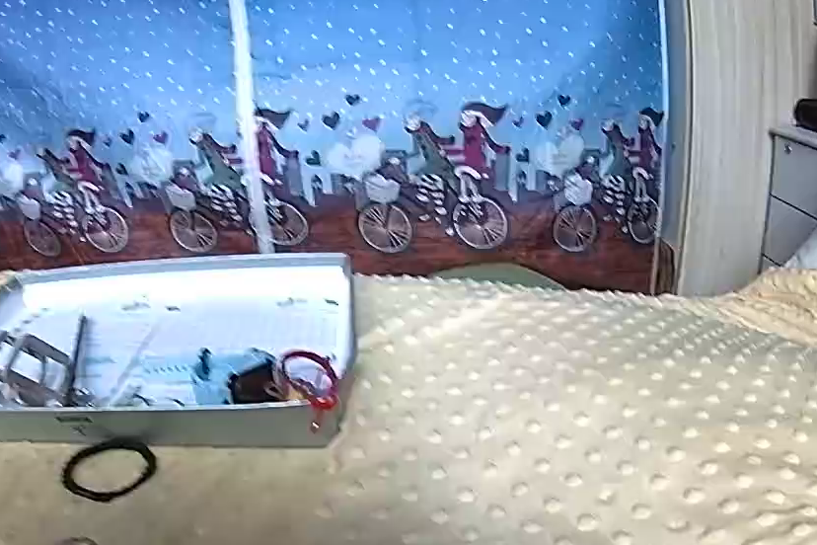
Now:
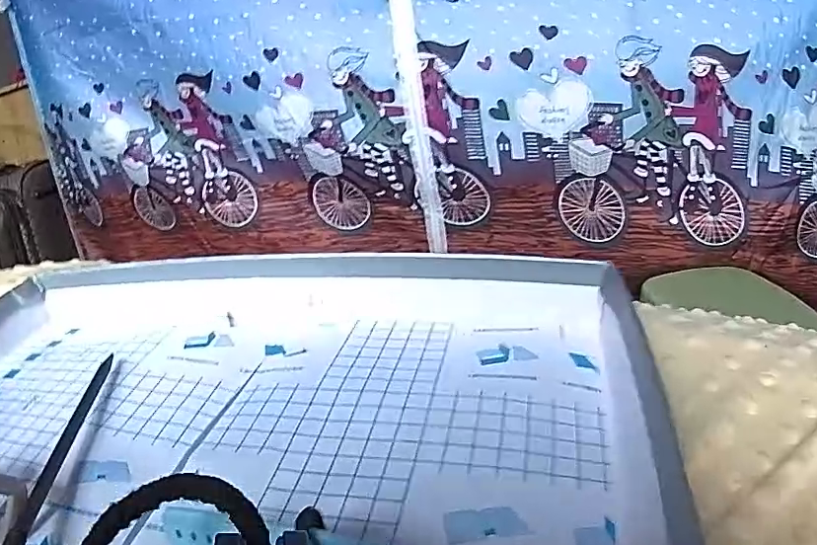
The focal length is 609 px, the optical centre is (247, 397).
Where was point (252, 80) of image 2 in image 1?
[127, 136]
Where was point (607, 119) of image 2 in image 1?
[394, 161]
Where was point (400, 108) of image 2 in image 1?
[239, 158]
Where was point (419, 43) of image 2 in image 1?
[256, 110]
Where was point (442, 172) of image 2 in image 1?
[270, 205]
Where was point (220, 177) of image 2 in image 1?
[98, 212]
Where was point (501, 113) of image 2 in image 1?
[315, 160]
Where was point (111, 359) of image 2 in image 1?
[85, 317]
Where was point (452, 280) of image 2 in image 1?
[263, 268]
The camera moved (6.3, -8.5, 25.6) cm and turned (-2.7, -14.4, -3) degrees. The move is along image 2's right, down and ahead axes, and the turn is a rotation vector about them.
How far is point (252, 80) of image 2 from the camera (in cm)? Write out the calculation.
Same point in image 1: (127, 136)
Lens distortion: too large to triangulate
Depth ≈ 80.9 cm
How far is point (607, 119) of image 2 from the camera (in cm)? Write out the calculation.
Same point in image 1: (394, 161)
Lens distortion: too large to triangulate
Depth ≈ 59.3 cm
